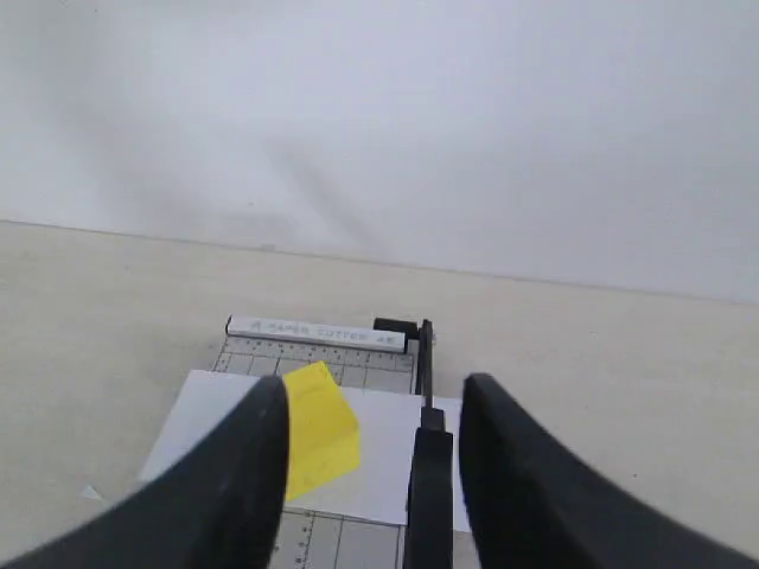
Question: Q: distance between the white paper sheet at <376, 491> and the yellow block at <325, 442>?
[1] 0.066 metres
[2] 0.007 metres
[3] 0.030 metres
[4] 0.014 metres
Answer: [1] 0.066 metres

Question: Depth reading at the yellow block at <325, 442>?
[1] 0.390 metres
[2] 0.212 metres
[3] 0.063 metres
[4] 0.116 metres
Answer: [1] 0.390 metres

